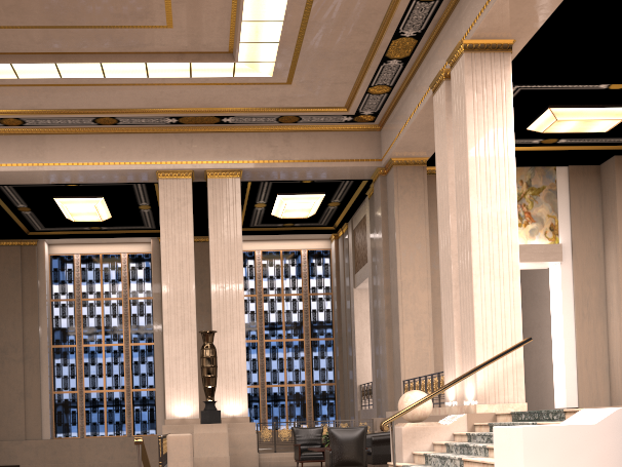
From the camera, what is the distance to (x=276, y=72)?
17.3 meters

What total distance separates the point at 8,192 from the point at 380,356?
9.41 m

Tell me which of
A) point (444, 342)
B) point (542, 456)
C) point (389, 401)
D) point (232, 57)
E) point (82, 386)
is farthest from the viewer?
point (82, 386)

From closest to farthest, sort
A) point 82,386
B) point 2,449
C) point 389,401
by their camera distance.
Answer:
point 389,401
point 2,449
point 82,386

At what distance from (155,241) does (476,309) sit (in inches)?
578

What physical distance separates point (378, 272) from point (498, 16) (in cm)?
807

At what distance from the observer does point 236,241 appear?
19.5 metres

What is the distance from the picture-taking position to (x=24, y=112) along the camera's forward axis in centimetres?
1846

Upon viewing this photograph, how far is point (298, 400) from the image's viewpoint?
86.0 ft

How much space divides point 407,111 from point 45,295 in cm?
1272

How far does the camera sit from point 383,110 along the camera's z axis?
19.3 meters

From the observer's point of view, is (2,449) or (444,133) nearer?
(444,133)

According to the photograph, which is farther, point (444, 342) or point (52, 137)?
point (52, 137)

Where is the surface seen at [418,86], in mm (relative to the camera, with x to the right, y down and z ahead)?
(1887, -2543, 16909)

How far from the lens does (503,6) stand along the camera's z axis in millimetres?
12911

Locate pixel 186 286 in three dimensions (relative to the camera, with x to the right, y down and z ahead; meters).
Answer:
(-2.63, 1.11, 19.16)

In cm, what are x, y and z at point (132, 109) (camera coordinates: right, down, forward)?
(-357, -245, 1871)

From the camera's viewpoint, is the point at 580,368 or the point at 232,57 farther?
the point at 580,368

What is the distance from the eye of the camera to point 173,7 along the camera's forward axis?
48.8 feet

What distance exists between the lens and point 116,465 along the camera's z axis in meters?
24.2

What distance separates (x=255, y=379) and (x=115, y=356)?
13.5 feet

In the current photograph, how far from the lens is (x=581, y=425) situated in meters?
8.00

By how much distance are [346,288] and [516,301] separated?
40.8 feet
